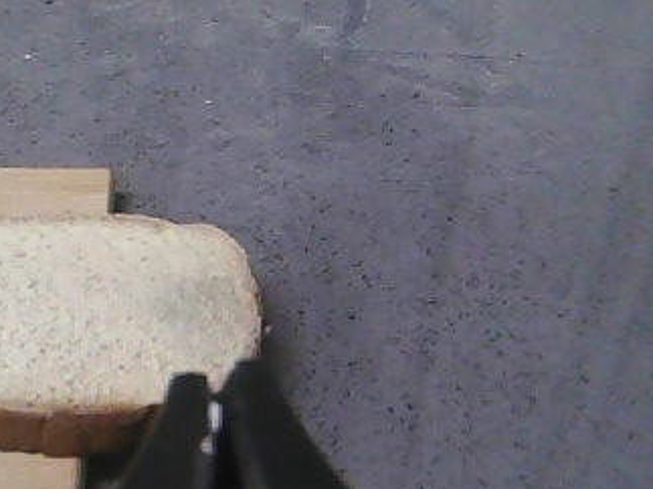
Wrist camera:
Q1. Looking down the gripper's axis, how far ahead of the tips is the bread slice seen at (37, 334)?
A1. 7.9 in or so.

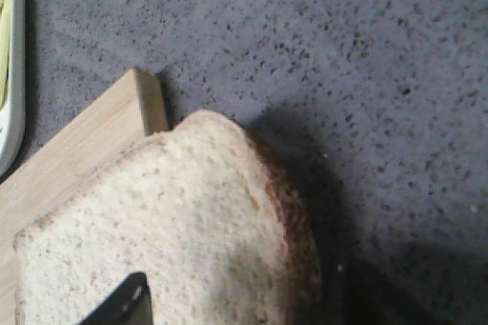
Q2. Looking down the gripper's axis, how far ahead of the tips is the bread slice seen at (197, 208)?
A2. 1.6 in or so.

